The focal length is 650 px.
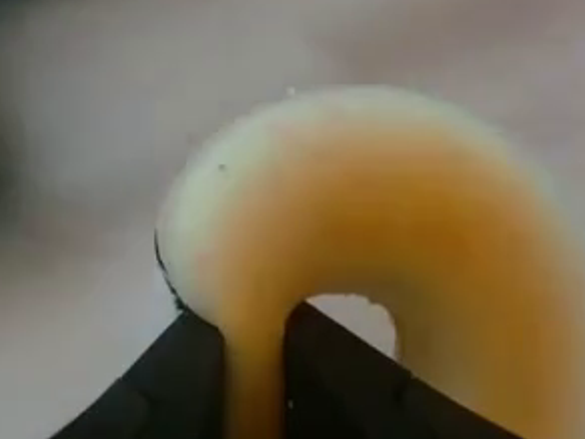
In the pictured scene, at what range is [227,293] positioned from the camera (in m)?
0.100

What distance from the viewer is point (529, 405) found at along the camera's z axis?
113mm

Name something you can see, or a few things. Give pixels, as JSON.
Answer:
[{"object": "pale yellow ring doughnut", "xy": [407, 247]}]

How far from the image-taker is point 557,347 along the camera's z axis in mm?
115

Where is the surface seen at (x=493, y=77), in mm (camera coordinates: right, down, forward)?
(74, -53, 257)

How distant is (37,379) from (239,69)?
0.134 meters

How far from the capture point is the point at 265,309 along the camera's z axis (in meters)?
0.100

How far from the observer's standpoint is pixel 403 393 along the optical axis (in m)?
0.073

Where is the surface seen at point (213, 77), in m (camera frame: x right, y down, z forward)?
(-0.030, -0.054, 0.244)

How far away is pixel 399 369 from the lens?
80 millimetres

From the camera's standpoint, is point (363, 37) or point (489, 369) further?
point (363, 37)

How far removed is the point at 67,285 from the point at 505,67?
0.182 metres

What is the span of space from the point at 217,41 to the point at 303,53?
0.109 ft

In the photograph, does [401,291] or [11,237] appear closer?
[401,291]

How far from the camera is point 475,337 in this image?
4.50 inches

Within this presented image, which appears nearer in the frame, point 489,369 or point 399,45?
point 489,369

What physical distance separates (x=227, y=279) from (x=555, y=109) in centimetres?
19.5

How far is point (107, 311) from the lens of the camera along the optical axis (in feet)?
0.720
